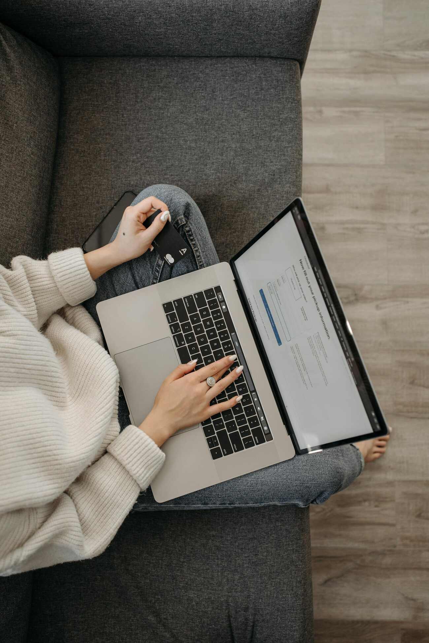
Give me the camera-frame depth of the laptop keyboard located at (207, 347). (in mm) Looks like 905 millimetres.
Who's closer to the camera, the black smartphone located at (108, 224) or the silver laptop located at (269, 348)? Looks like the silver laptop.
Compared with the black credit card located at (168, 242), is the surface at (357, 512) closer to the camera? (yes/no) No
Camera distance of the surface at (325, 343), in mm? 741 millimetres or so.
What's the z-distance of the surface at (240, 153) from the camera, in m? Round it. Around 1.02 metres.
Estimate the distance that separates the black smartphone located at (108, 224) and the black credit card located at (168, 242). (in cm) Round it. Close to 16 centimetres.
